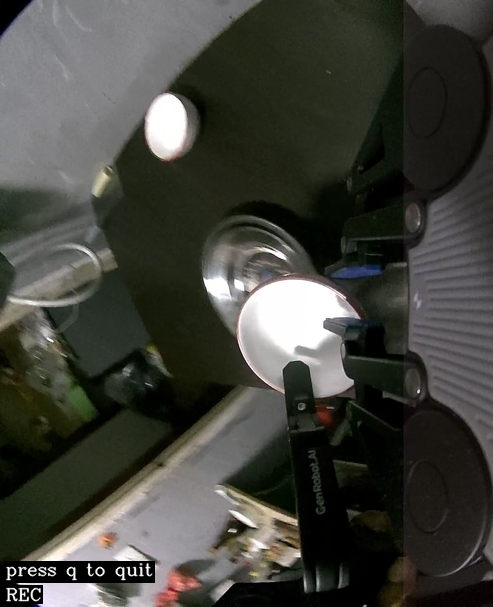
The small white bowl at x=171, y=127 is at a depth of 0.276 m.
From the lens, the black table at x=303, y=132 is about 0.225 m away.
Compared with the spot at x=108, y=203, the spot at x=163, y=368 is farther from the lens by 1.218 m.
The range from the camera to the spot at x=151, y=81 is 0.260 m.
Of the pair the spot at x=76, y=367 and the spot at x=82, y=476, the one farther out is the spot at x=76, y=367.
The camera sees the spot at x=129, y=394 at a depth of 1.677 m.
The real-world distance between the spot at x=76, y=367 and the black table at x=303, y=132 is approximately 2.024 m.
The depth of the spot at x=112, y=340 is 1.117 m.
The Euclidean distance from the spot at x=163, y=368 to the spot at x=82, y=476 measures 0.992 m.
